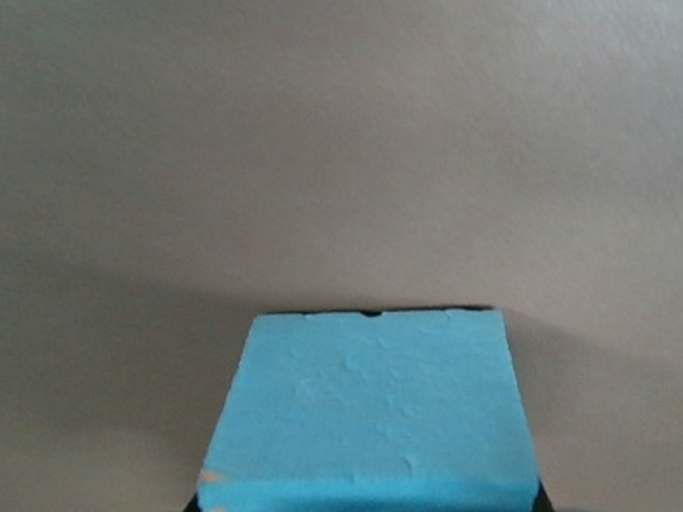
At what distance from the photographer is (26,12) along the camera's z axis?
0.148m

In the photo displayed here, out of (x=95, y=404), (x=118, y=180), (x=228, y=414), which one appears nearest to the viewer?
(x=228, y=414)

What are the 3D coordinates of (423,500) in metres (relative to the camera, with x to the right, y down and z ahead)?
(0.015, 0.044, 0.120)

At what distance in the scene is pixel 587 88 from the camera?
0.143 m

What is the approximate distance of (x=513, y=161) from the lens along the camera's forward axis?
152 mm

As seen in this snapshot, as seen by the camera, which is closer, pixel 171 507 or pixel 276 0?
pixel 276 0

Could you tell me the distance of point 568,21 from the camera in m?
0.138

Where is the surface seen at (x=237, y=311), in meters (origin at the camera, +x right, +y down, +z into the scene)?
(-0.026, 0.014, 0.174)

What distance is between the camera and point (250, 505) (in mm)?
123

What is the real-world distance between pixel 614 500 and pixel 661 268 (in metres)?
0.076

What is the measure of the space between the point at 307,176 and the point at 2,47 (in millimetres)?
71

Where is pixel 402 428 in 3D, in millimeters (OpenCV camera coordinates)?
(12, 33, 131)

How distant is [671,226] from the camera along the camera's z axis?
155 mm

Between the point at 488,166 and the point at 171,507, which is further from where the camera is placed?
the point at 171,507

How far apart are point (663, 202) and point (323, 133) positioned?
0.083 m

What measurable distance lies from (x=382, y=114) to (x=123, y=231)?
69mm

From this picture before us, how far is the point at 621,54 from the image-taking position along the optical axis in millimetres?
140

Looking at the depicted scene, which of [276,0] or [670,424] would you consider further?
[670,424]

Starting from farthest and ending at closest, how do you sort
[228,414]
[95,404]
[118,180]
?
1. [95,404]
2. [118,180]
3. [228,414]

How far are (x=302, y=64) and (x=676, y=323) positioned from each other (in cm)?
11.4

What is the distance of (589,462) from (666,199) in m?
0.081

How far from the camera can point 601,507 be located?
0.630 ft

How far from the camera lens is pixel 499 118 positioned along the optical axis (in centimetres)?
14.8
